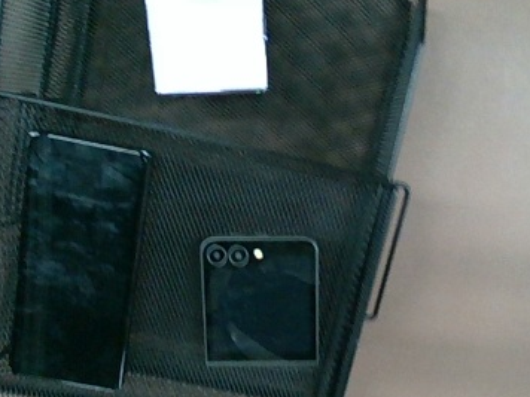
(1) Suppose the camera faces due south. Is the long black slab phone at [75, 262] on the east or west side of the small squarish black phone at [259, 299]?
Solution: east
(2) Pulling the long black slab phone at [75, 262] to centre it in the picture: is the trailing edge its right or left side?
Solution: left
